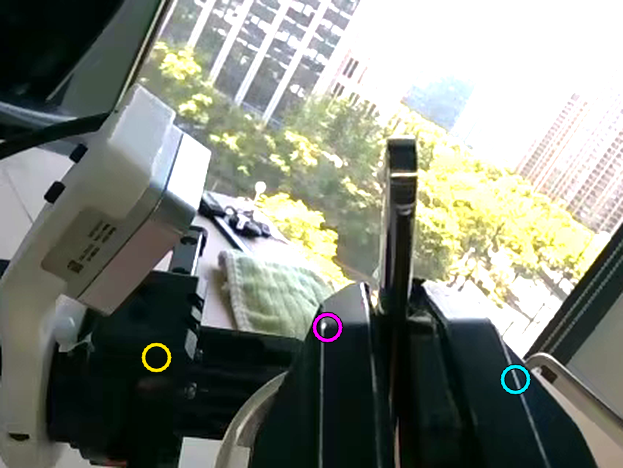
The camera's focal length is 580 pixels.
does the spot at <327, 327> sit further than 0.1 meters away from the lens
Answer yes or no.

no

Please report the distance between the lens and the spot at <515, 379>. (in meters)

about 0.066 meters

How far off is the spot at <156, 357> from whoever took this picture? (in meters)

about 0.172 meters

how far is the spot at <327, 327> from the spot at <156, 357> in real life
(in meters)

about 0.110 meters

